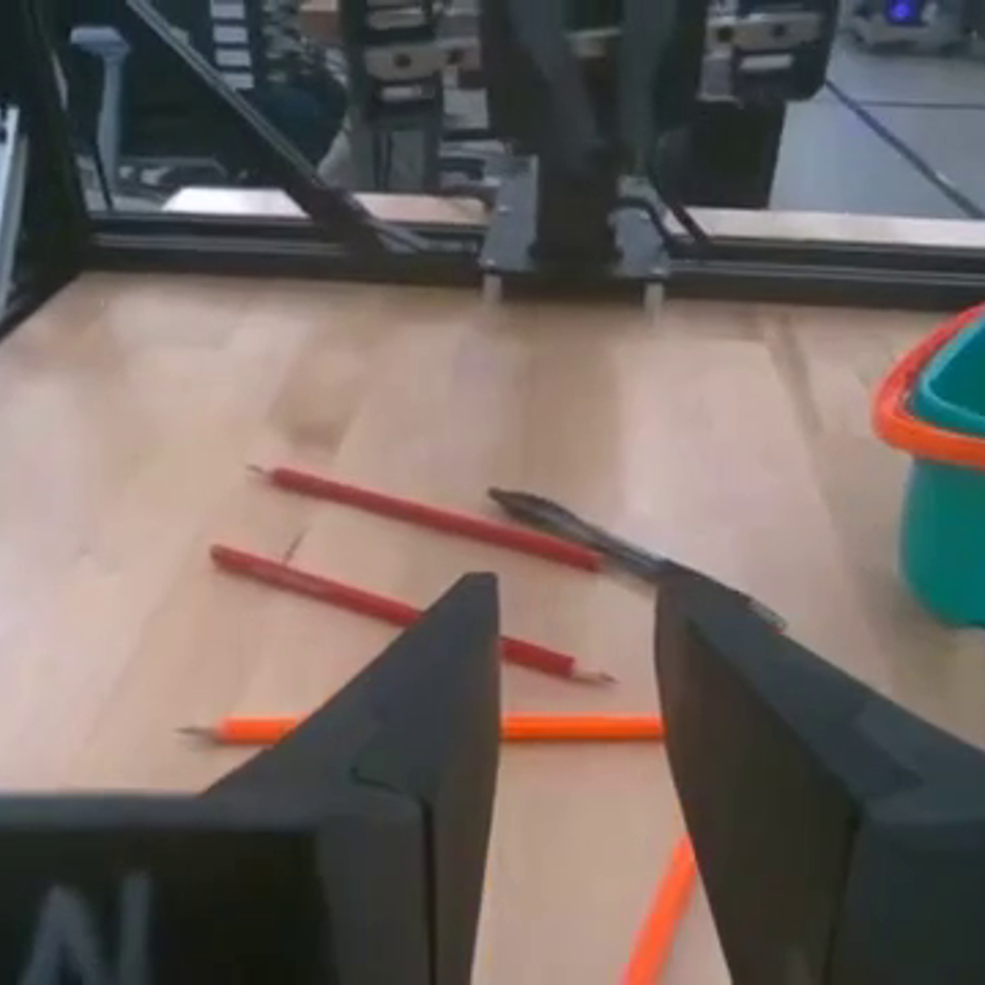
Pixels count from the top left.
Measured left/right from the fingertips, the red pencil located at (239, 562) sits 119 mm to the left.
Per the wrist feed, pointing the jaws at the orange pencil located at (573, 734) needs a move down.
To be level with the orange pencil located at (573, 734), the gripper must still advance 159 mm.
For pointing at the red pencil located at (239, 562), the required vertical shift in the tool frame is down.
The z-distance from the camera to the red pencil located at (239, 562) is 372 mm.
